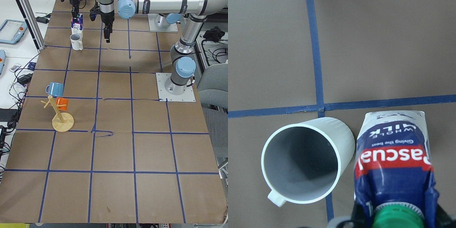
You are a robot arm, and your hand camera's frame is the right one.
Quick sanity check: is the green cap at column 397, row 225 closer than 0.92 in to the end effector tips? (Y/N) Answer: N
